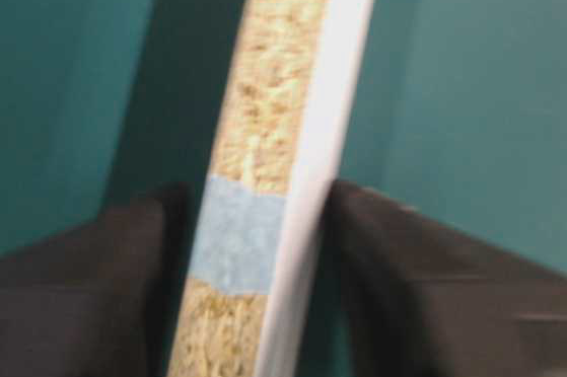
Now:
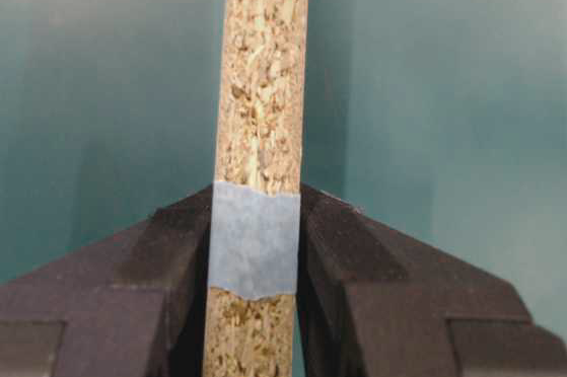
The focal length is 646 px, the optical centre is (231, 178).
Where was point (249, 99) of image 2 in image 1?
moved
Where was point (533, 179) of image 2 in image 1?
out of view
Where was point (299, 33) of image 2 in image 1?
moved
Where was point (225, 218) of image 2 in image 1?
moved
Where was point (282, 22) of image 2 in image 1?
moved
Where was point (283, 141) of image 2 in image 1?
moved
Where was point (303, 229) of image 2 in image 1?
on the gripper
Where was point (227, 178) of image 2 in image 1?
moved
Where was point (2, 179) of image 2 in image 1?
out of view
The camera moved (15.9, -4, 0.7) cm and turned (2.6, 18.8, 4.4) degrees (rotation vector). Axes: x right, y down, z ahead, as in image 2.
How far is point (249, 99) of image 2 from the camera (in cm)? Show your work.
In image 1: it moved, so can't triangulate
Depth ~ 11.0 cm
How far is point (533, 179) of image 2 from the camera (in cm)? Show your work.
In image 1: out of view, so can't triangulate
Depth ~ 13.7 cm
